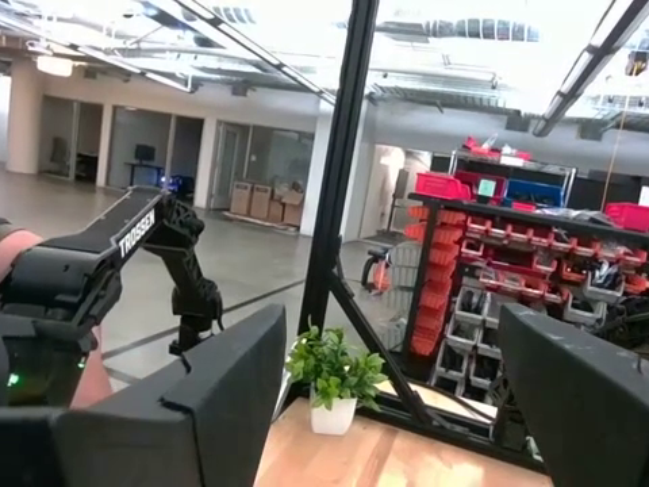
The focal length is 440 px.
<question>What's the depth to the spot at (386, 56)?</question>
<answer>15.3 feet</answer>
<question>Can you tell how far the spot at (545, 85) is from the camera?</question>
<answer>14.5 feet</answer>
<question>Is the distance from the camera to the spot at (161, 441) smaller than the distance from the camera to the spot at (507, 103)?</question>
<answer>yep</answer>
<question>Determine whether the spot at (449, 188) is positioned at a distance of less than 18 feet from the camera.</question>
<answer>yep</answer>
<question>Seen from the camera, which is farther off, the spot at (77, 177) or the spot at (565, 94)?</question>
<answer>the spot at (77, 177)</answer>
